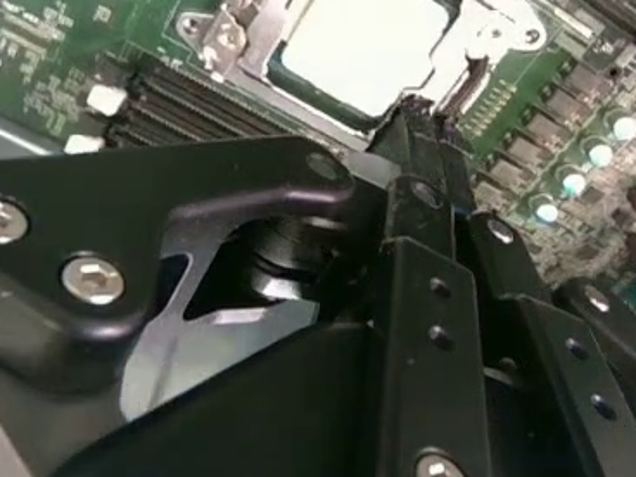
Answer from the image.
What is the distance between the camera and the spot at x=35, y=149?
9.4 in.

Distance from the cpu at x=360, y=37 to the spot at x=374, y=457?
6.5 in.

